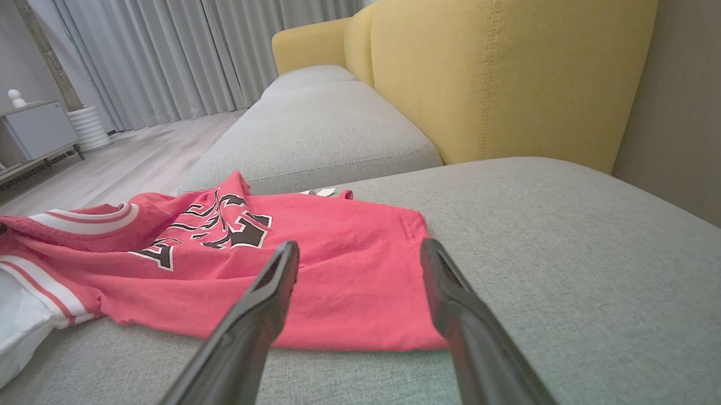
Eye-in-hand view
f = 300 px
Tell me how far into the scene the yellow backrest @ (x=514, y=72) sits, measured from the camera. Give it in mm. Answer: Approximately 481 millimetres.
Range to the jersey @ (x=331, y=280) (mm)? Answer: The jersey @ (x=331, y=280) sits about 205 millimetres away.
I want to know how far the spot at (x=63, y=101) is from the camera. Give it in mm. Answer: Close to 2564 millimetres.
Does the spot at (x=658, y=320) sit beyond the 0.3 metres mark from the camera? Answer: No.
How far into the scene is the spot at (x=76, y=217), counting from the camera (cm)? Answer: I'd estimate 25.2 centimetres.
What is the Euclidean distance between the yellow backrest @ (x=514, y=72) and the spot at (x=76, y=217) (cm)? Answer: I get 57.8 centimetres.
